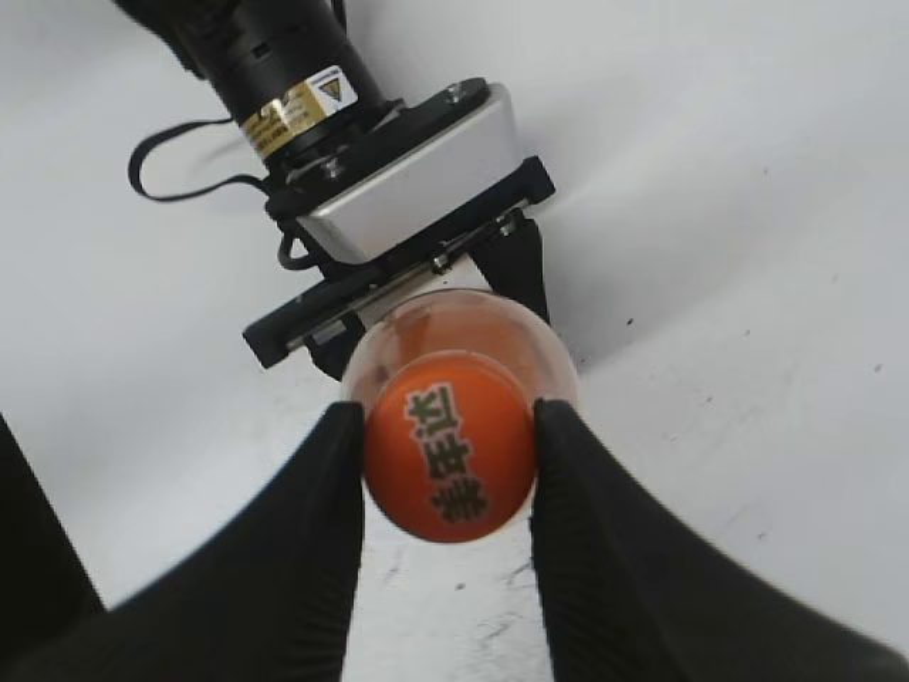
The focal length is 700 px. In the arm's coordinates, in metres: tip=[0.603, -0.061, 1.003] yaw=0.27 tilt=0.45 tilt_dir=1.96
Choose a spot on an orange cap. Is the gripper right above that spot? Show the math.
Orange cap: pixel (449, 426)
Going straight down, the gripper lands at: (450, 461)
Offset right in the image ≈ 0.000 m
Offset up in the image ≈ 0.008 m
Image right, in the arm's axes = (cos(yaw), sin(yaw)) = (cos(0.27), sin(0.27)) = (0.964, 0.267)
Image up, in the arm's axes = (-sin(yaw), cos(yaw)) = (-0.267, 0.964)
Move = offset right * image right + offset up * image up = 0.000 * (0.964, 0.267) + 0.008 * (-0.267, 0.964) = (-0.002, 0.008) m
Target = tip + move = (0.603, -0.061) + (-0.002, 0.008) = (0.601, -0.053) m
Distance to move = sqrt((-0.002)^2 + 0.008^2) = 0.008 m
Lined up (within 0.02 m)? 0.008 < 0.02, so yes
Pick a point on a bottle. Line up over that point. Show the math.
Bottle: pixel (449, 375)
Going straight down, the gripper lands at: (450, 461)
Offset right in the image ≈ 0.000 m
Offset up in the image ≈ 0.016 m
Image right, in the arm's axes = (cos(yaw), sin(yaw)) = (cos(0.27), sin(0.27)) = (0.964, 0.267)
Image up, in the arm's axes = (-sin(yaw), cos(yaw)) = (-0.267, 0.964)
Move = offset right * image right + offset up * image up = 0.000 * (0.964, 0.267) + 0.016 * (-0.267, 0.964) = (-0.004, 0.015) m
Target = tip + move = (0.603, -0.061) + (-0.004, 0.015) = (0.599, -0.046) m
Distance to move = sqrt((-0.004)^2 + 0.015^2) = 0.016 m
Lined up before moving (within 0.02 m)? 0.016 < 0.02, so yes
